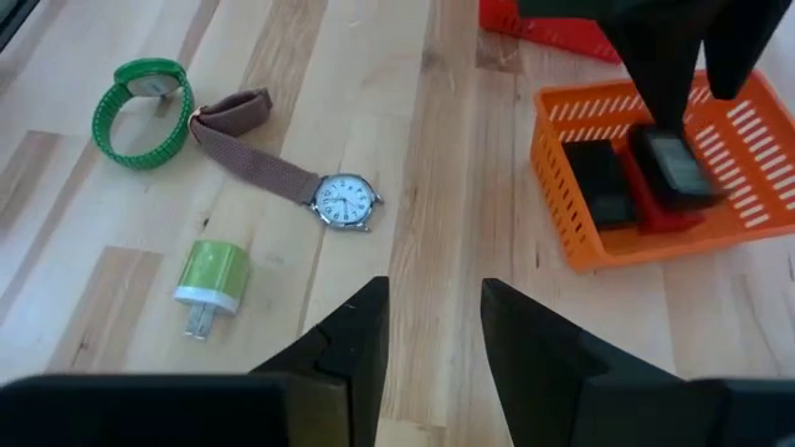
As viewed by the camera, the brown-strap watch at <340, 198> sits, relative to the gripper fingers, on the left.
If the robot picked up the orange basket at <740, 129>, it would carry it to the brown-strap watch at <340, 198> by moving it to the left in the frame.
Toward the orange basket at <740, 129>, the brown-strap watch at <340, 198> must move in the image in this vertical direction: up.
